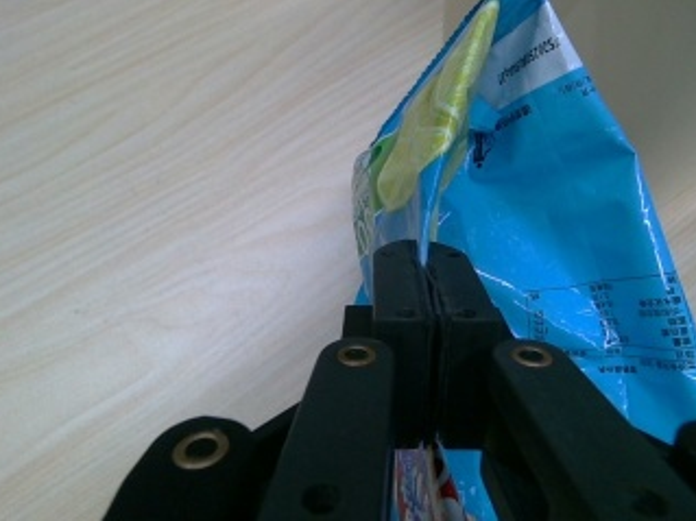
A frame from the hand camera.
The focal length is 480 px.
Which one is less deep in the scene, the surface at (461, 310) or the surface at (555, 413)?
surface at (555, 413)
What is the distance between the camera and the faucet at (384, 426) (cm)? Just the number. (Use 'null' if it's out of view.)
null
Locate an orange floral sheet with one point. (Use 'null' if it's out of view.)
null
